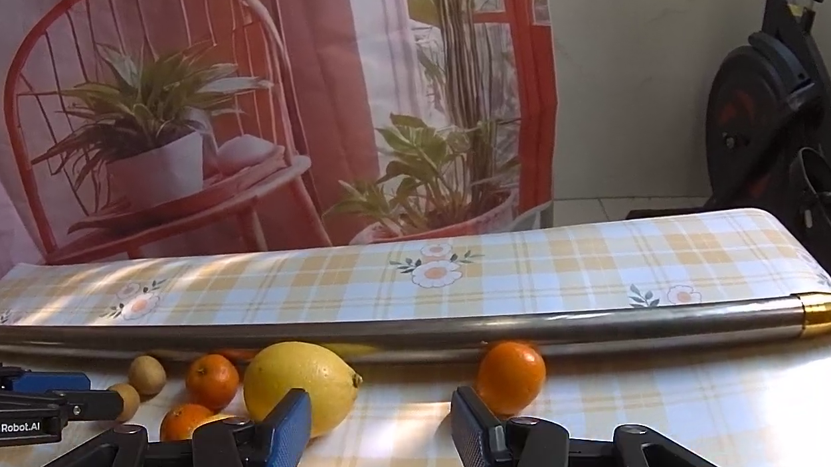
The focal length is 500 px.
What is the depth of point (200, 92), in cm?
59.8
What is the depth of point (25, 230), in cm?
57.4
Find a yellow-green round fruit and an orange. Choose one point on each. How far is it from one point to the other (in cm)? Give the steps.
Yellow-green round fruit: at (283, 367), depth ≈ 25.1 cm
Orange: at (512, 373), depth ≈ 24.7 cm
Gap in the image plane ≈ 11.8 cm
Depth gap = 25.1 - 24.7 = 0.4 cm
Straight-line distance = sqrt(gap in the image plane^2 + depth gap^2) = sqrt(11.8^2 + 0.4^2) = 11.8 cm
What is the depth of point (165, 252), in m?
0.683
